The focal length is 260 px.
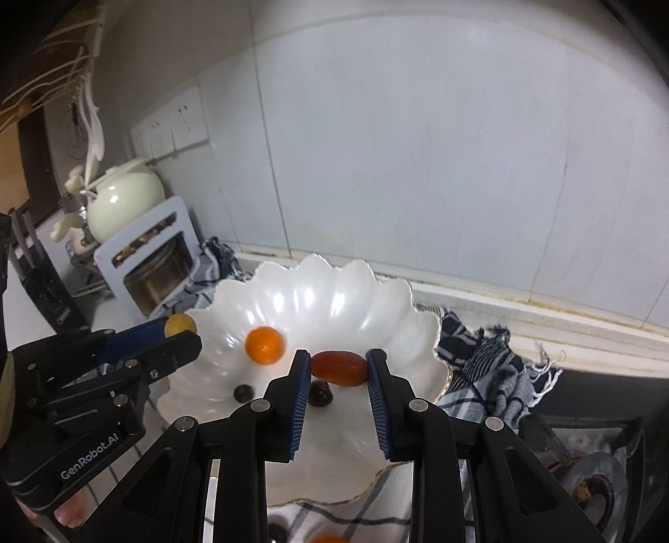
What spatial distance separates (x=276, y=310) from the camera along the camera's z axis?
32.0 cm

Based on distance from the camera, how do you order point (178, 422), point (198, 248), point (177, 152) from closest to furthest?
point (178, 422)
point (177, 152)
point (198, 248)

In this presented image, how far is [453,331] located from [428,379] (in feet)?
0.297

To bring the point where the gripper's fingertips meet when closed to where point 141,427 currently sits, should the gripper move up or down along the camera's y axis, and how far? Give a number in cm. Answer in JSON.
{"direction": "down", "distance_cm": 1.7}

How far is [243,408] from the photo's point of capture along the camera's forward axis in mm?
75

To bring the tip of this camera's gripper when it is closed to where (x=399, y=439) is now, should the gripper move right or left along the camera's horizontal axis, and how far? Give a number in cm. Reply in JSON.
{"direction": "right", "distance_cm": 1.8}

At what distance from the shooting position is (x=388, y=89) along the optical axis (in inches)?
7.36

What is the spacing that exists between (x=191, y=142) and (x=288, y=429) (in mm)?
411

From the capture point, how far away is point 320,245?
1.132 ft

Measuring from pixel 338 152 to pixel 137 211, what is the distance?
1.038 ft

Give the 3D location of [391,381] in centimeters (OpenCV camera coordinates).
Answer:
(2.0, 3.7, 9.3)

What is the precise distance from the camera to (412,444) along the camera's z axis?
0.065 m

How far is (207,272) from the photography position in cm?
37.9

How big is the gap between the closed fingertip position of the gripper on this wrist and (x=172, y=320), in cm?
10.3

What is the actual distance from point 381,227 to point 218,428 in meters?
0.267

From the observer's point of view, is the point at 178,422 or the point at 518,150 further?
the point at 518,150

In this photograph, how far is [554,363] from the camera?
225 millimetres

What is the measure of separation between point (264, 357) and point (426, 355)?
0.167 metres

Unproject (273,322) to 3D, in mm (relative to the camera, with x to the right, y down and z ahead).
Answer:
(-82, 45, 315)

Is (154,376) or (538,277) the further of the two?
(538,277)

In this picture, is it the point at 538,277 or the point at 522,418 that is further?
the point at 538,277

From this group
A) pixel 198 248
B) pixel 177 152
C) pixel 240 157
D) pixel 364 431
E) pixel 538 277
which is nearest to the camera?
pixel 364 431

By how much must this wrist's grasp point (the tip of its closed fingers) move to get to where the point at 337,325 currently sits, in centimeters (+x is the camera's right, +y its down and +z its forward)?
(-0.2, 1.0, 18.2)

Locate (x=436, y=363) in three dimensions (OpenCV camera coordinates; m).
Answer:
(0.085, 0.066, 0.206)

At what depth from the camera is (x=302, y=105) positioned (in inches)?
8.92

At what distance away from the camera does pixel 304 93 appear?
216 mm

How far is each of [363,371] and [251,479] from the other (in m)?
0.075
